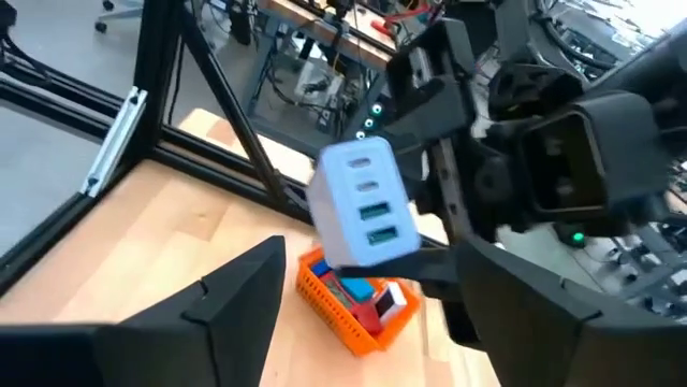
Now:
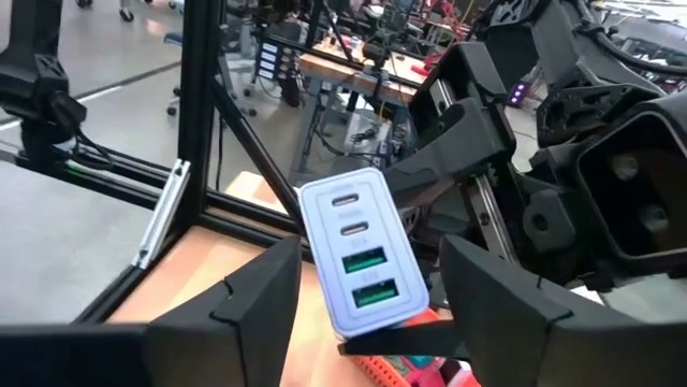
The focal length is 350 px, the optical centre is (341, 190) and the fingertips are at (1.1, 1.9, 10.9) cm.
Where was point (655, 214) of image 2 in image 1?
[565, 183]
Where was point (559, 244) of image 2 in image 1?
[499, 199]
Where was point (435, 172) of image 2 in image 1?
[415, 137]
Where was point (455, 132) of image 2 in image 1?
[434, 103]
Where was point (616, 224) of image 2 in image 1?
[539, 187]
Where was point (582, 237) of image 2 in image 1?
[515, 194]
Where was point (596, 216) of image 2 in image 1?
[527, 180]
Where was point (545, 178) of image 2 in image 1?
[495, 147]
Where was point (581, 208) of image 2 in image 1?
[518, 173]
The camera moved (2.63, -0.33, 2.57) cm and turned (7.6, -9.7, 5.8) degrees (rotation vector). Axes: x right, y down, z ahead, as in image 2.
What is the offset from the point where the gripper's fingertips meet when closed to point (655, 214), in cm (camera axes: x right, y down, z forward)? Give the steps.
Same point in image 1: (565, 183)
Lens distortion: small, but the shift is too small to rely on once the turn is undone
Depth ≈ 13.1 cm
Right of the camera = (x - centre x) × depth / focal length = (655 - 341) × 13.1 / 350 = 11.8 cm
Down from the camera = (y - centre y) × depth / focal length = (214 - 190) × 13.1 / 350 = 0.9 cm
From the fingertips = (right, down, depth) - fingertips = (11.8, 0.9, 13.1) - (1.1, 1.9, 10.9) = (10.7, -1.0, 2.2) cm
Between the fingers? no
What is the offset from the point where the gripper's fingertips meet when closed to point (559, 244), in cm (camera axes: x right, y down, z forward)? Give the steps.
Same point in image 1: (499, 199)
Lens distortion: small, but the shift is too small to rely on once the turn is undone
Depth ≈ 14.3 cm
Right of the camera = (x - centre x) × depth / focal length = (559 - 341) × 14.3 / 350 = 8.9 cm
Down from the camera = (y - centre y) × depth / focal length = (244 - 190) × 14.3 / 350 = 2.2 cm
From the fingertips = (right, down, depth) - fingertips = (8.9, 2.2, 14.3) - (1.1, 1.9, 10.9) = (7.8, 0.3, 3.4) cm
Between the fingers? no
